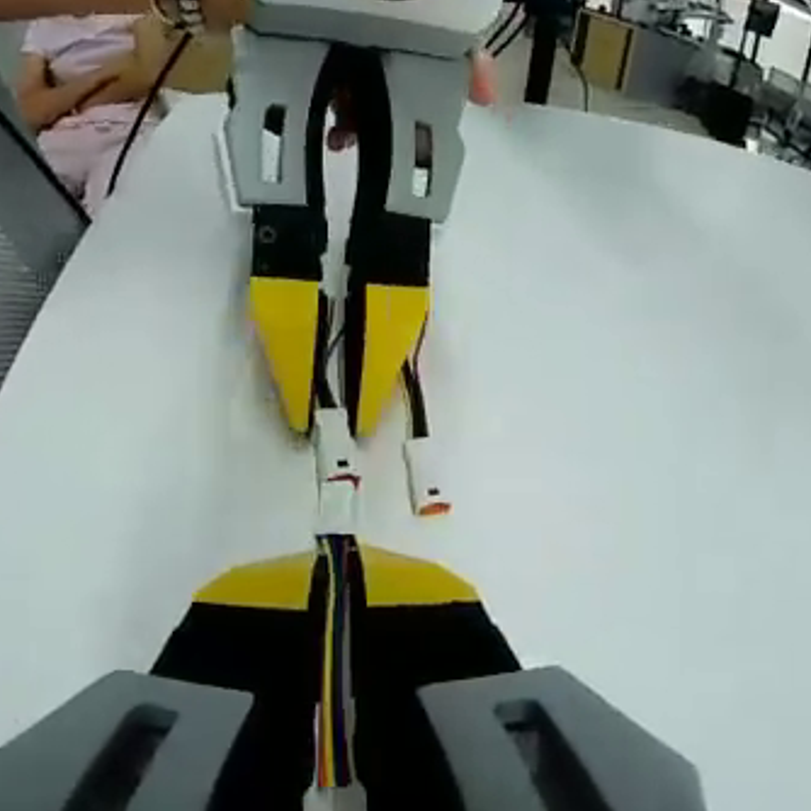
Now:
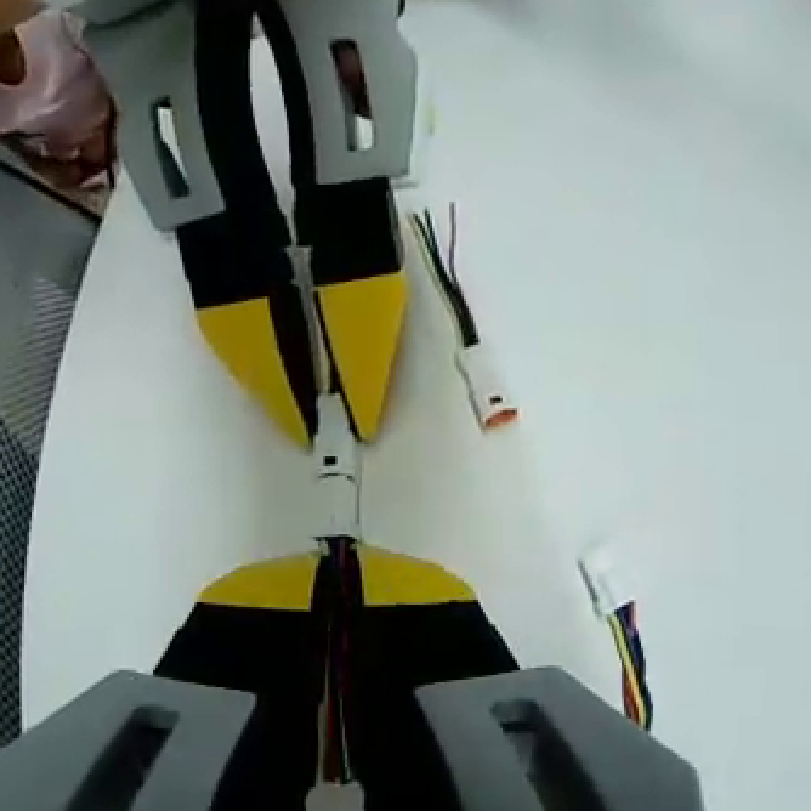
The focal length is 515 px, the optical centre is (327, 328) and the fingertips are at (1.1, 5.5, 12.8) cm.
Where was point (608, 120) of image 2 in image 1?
[591, 255]
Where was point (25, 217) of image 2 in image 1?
[15, 184]
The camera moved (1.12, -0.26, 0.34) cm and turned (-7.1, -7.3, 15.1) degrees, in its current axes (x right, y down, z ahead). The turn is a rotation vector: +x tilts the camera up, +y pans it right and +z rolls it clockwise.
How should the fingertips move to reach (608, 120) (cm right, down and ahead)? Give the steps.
Match in image 1: (591, 255)
Lens distortion: too large to triangulate
Depth by eye ≈ 22.9 cm
Right of the camera ≈ 15.0 cm
Down from the camera ≈ -11.1 cm
From the fingertips = (right, down, depth) − fingertips = (15.0, -11.1, 22.9) − (1.1, 5.5, 12.8) = (13.9, -16.6, 10.1) cm
Is that point where the fingertips would close? no
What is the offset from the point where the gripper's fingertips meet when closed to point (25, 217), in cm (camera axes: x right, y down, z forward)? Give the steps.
Match in image 1: (15, 184)
Lens distortion: too large to triangulate
Depth by eye ≈ 25.0 cm
Right of the camera ≈ -17.1 cm
Down from the camera ≈ -6.3 cm
From the fingertips = (right, down, depth) − fingertips = (-17.1, -6.3, 25.0) − (1.1, 5.5, 12.8) = (-18.2, -11.8, 12.2) cm
Is that point where the fingertips would close? no
